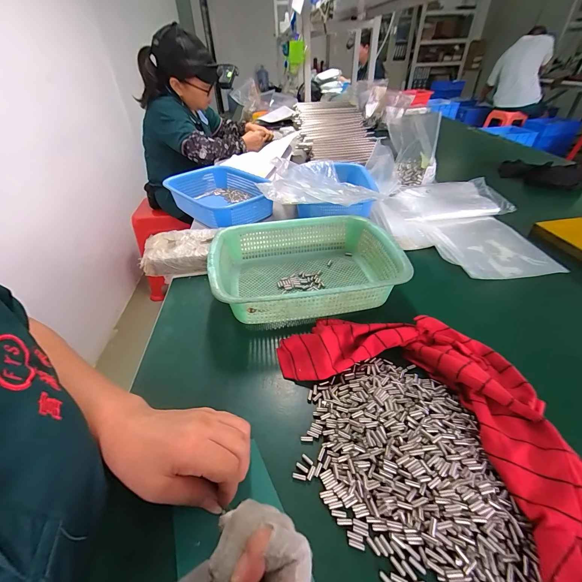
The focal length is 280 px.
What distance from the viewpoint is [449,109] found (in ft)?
6.91

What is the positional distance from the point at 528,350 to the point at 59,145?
2.02 meters

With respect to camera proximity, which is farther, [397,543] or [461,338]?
[461,338]

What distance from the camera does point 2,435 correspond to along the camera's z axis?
15.9 centimetres

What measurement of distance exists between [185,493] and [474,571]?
0.788 feet

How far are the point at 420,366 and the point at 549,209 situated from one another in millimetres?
758

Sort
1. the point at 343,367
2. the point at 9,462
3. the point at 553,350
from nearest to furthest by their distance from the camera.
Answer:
1. the point at 9,462
2. the point at 343,367
3. the point at 553,350

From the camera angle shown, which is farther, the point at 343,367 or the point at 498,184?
the point at 498,184

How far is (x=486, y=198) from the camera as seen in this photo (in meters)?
0.71

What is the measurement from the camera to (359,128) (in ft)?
3.41

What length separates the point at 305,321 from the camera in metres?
0.44

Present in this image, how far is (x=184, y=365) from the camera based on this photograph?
0.39m

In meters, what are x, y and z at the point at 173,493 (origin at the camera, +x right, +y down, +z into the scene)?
(-0.101, 0.173, 0.244)

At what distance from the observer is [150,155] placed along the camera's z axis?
1.16 meters

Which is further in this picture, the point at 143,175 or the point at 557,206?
the point at 143,175

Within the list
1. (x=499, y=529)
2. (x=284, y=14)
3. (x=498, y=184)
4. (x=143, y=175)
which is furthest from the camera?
(x=284, y=14)

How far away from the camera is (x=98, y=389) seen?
11.31 inches

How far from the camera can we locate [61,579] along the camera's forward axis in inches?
6.72

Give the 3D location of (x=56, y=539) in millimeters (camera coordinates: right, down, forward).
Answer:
(-139, 147, 169)

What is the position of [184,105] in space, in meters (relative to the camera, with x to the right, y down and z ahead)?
(-0.399, -0.698, 1.069)

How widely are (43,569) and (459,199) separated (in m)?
0.88

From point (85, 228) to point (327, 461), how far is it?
5.763 ft

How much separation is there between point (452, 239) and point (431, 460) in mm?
495
